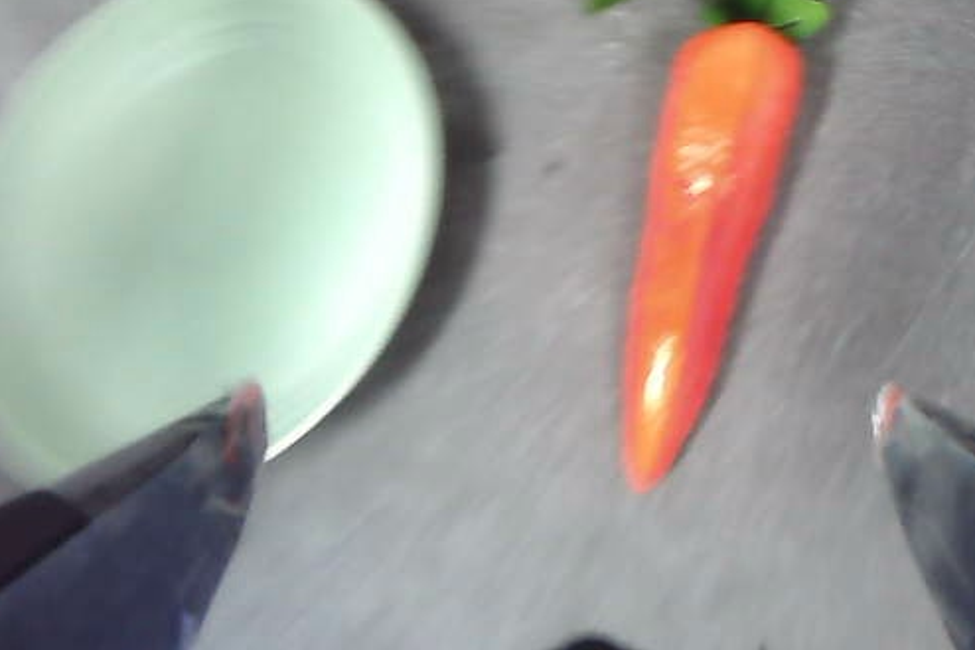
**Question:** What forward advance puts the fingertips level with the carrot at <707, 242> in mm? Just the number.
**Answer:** 125

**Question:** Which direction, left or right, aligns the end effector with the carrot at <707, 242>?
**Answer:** right

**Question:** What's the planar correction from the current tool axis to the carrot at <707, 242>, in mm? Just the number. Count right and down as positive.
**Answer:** [38, 22]

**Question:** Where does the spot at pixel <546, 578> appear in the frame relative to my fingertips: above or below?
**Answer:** below

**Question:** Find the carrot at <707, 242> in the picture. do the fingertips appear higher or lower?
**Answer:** lower

